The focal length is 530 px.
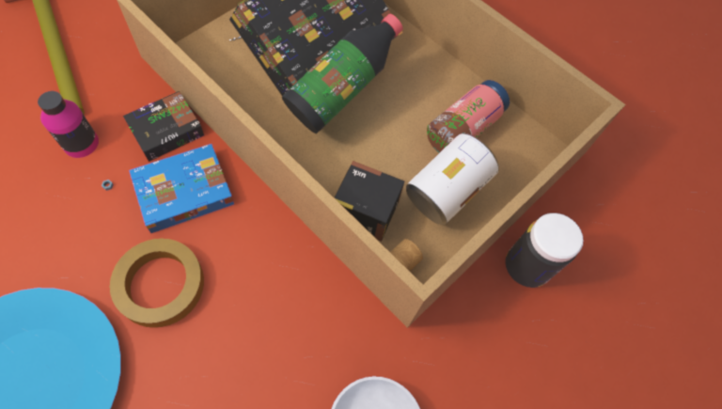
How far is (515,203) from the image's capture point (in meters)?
0.64

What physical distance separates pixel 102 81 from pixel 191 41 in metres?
0.15

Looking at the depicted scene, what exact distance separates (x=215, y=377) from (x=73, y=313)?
0.639 ft

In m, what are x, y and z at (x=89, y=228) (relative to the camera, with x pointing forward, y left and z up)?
(0.716, 0.370, -0.032)

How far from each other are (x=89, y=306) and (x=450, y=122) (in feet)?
1.75

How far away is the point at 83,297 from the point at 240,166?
0.27 meters

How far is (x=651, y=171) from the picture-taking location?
2.695 ft

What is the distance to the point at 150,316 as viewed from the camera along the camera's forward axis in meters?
0.64

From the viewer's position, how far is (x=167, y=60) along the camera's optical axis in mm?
748

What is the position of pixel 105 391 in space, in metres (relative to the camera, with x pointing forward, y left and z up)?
(0.609, 0.297, -0.217)

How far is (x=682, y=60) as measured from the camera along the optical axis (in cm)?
93.0

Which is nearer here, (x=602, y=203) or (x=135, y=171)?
(x=135, y=171)

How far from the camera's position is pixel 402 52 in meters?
0.89

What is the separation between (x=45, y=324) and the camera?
64.8 cm

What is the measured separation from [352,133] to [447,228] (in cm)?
20.6

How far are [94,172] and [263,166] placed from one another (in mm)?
253

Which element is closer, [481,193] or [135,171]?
[135,171]

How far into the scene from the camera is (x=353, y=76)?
0.71m

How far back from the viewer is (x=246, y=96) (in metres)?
0.83

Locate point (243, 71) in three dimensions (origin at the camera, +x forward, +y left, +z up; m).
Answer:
(0.851, 0.188, 0.214)
